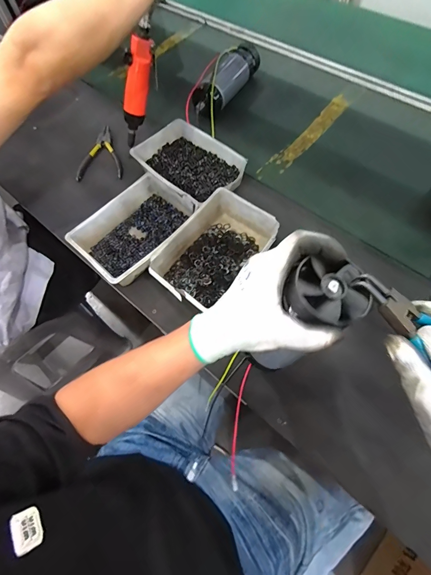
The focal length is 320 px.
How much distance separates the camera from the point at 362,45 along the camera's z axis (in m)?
0.941

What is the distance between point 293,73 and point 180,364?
85.9 cm

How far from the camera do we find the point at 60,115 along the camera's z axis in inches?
31.85

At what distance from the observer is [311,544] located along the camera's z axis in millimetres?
553

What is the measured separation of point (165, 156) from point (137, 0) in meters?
0.288

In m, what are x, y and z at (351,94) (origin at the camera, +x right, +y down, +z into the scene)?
(0.333, -0.470, 0.770)

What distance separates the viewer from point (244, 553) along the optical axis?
467mm

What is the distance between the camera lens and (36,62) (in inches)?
15.59

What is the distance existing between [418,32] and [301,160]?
554 mm

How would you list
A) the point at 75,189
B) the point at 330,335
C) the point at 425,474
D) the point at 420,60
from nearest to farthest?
the point at 330,335 → the point at 425,474 → the point at 75,189 → the point at 420,60

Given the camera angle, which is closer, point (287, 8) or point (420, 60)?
point (420, 60)

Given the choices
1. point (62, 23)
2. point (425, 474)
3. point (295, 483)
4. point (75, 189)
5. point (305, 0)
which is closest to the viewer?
point (62, 23)

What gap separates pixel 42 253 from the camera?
2.529 ft

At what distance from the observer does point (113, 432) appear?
1.295ft

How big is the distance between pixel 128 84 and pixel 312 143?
15.74 inches

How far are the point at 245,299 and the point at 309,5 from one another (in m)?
1.181

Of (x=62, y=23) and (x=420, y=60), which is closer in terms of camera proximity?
(x=62, y=23)

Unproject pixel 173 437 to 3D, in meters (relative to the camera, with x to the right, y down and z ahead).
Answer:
(-0.077, 0.273, 0.575)

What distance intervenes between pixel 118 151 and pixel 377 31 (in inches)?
32.32

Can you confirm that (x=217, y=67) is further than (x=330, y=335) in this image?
Yes

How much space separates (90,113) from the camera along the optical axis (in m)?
0.805

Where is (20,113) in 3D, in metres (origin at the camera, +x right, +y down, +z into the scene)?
(-0.267, -0.239, 0.431)

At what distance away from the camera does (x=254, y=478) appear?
572 millimetres
